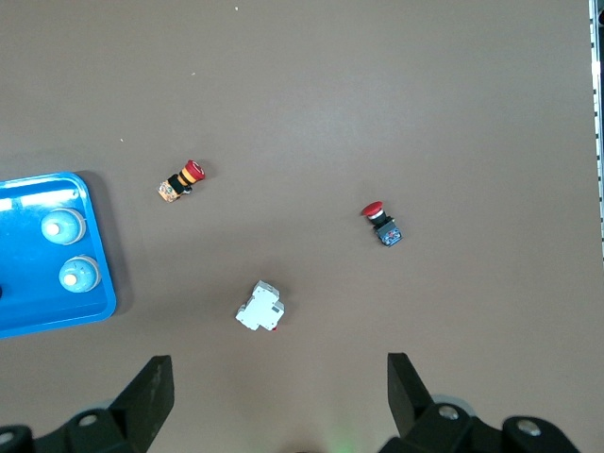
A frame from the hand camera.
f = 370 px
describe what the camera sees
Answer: A top-down view of a plain grey-brown surface with two small red-topped parts, a small white object, part of a blue tray holding light blue items, and dark gripper fingers at the bottom edge.
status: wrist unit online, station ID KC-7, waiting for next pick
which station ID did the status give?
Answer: The station ID is KC-7.
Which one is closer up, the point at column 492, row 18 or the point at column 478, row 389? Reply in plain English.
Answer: In the depth comparison of the point at column 492, row 18 and the point at column 478, row 389, the closer one is the point at column 492, row 18.
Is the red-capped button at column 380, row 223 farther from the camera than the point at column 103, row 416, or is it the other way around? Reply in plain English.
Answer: Seen from the camera, of the red-capped button at column 380, row 223 and the point at column 103, row 416 the further one is the red-capped button at column 380, row 223.
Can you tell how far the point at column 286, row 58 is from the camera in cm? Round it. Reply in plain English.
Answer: The point at column 286, row 58 is at a depth of 61 cm.
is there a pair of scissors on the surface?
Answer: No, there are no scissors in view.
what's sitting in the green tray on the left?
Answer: The tray is blue; it holds light blue bottle-like items.
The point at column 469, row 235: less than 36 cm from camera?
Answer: no
